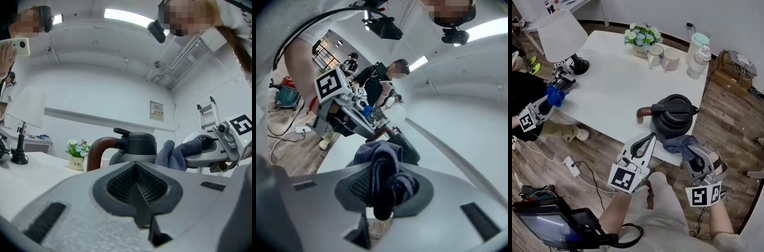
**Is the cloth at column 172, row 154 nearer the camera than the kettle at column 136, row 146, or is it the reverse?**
cloth

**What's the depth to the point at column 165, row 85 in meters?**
2.49

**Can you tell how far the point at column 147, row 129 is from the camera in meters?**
1.97

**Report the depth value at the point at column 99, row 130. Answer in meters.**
1.70

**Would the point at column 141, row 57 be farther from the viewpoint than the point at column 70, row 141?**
Yes.

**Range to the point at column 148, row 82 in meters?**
2.30

